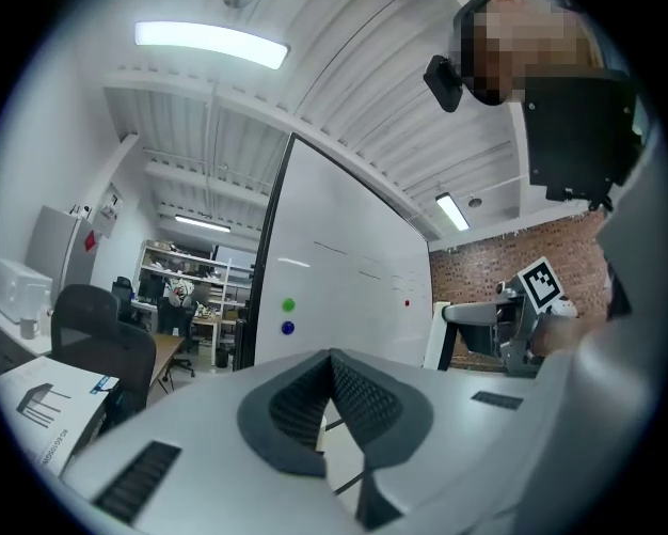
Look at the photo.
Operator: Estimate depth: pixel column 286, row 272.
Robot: 14.6 inches from the camera.
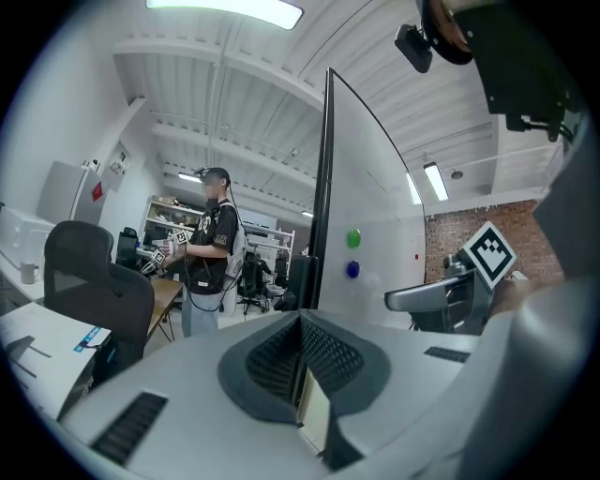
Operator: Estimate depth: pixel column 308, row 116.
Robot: 62.7 inches from the camera.
